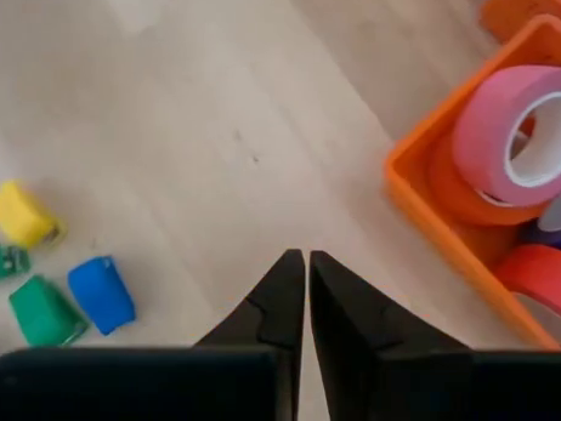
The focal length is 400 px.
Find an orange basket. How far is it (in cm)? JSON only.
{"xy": [545, 44], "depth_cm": 18.7}
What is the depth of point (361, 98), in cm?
23.4
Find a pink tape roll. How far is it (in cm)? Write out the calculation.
Position in the image: (554, 94)
Endpoints: (495, 197), (560, 68)
Apparent size = √((560 - 495)² + (197 - 68)²) = 144 px
Real size ≈ 5.9 cm
Distance from the camera = focal length · real size / apparent size = 400 · 5.9 / 144 = 16.4 cm
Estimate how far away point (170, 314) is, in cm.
21.7
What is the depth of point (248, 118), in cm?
23.0
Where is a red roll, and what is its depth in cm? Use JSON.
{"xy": [539, 273], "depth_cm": 17.7}
